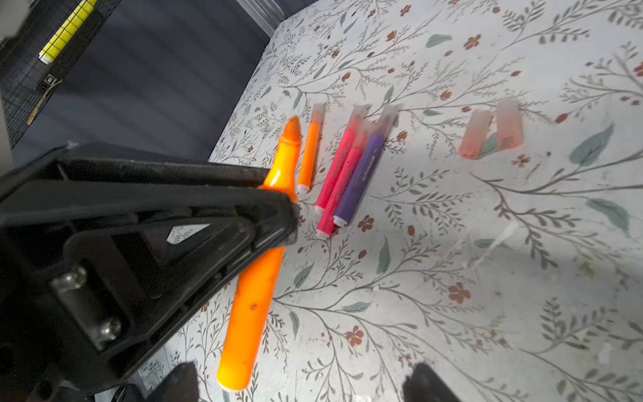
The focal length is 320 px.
Q: Estimate the real-world distance between the spot at (641, 81) and the capped orange pen at (311, 149). I need it in inches. Just the number.
A: 11.5
Q: Judging from the image, how far is the spot at (251, 246) from the spot at (155, 226), in inches? Just the number.
A: 1.3
Q: How far away does the capped orange pen at (311, 149) sit from the point where this was shot, in inches? Just the number.
A: 16.2
